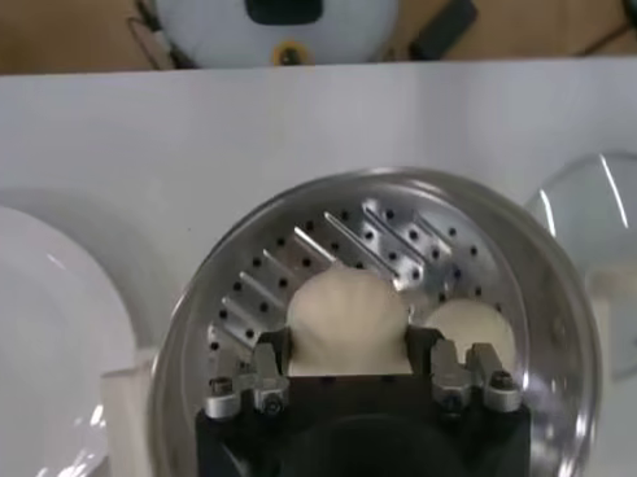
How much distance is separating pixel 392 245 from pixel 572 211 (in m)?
0.313

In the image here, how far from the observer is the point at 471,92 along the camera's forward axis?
0.480 meters

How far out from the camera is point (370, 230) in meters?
0.331

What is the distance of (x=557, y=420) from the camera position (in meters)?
0.308

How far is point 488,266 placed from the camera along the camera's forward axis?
1.120 ft

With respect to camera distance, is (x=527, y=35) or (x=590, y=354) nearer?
(x=590, y=354)

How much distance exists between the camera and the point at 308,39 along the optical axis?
35.78 inches

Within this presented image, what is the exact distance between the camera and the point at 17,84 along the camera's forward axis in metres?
0.424

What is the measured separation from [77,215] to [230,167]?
16.0 centimetres

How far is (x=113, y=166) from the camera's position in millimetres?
441

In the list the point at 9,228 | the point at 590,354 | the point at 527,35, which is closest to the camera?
the point at 590,354

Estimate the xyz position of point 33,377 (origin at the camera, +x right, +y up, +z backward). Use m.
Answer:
(-0.291, -0.142, -0.444)

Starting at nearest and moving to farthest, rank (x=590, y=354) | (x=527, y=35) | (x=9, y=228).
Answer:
1. (x=590, y=354)
2. (x=9, y=228)
3. (x=527, y=35)

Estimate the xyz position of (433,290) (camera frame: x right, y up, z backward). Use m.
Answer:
(0.093, -0.042, -0.340)

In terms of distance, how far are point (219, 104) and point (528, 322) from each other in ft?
1.181

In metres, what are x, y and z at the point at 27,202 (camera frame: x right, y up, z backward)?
(-0.286, 0.035, -0.433)

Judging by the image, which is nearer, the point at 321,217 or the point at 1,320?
the point at 321,217

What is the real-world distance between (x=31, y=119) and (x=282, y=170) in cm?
24.6

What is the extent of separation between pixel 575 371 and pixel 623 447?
39.1cm

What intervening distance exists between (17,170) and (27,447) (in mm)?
282

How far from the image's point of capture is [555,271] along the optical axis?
28.7 centimetres

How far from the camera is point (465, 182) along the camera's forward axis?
0.261 metres

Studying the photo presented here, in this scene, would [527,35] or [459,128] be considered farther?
[527,35]
